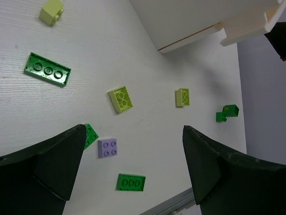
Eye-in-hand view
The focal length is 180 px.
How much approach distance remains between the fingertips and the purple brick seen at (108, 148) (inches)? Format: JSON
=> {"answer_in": 2.7}
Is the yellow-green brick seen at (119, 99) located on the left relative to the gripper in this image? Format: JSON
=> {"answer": true}
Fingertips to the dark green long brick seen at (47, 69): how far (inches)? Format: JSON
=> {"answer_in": 8.5}
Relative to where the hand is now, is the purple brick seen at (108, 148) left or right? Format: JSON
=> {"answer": "left"}
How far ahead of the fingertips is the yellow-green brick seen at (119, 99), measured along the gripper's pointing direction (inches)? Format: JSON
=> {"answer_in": 6.2}
